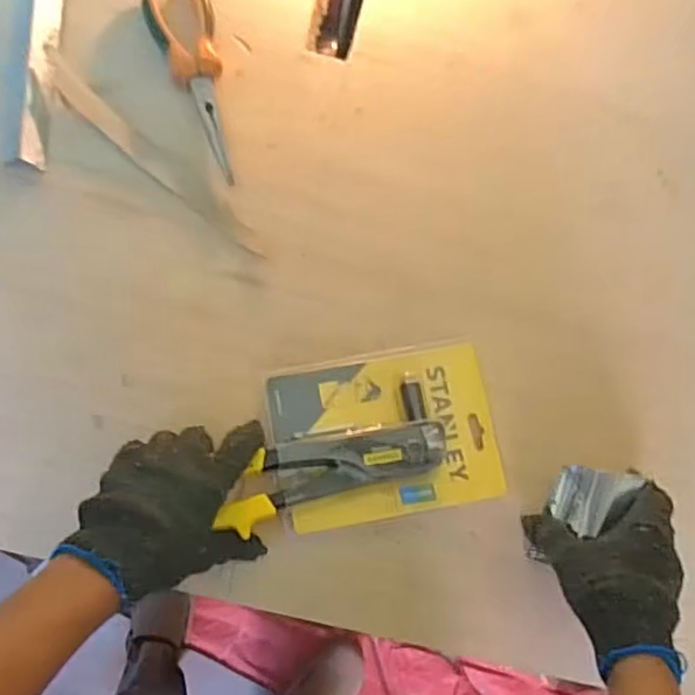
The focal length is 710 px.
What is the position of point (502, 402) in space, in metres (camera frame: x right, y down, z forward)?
(0.132, 0.053, 0.623)

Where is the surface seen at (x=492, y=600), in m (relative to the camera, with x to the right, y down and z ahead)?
(0.120, 0.214, 0.575)

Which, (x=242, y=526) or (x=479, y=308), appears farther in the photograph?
(x=479, y=308)

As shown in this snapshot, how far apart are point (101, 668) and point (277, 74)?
1027 mm

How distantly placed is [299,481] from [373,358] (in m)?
0.130

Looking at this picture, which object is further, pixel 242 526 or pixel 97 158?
pixel 97 158

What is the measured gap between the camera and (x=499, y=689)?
1.282 metres

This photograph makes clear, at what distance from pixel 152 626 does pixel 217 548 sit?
715mm

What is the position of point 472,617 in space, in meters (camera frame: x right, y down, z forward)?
(0.104, 0.228, 0.573)

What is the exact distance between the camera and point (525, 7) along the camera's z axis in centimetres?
73.3

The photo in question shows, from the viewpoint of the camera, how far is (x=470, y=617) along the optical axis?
573 millimetres

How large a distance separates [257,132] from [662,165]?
1.187 ft

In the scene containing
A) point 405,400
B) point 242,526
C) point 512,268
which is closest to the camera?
point 242,526

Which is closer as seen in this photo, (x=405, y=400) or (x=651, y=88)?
(x=405, y=400)

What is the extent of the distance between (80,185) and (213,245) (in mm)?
119

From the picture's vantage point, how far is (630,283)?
66.9 cm

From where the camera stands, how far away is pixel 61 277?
0.575 m

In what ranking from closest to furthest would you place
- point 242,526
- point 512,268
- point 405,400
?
point 242,526
point 405,400
point 512,268

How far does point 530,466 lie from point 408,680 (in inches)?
31.35

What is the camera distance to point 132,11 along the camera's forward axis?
661 millimetres

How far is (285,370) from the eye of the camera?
60.8 cm

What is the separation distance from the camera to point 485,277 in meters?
0.659

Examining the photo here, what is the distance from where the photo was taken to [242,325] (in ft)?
2.009
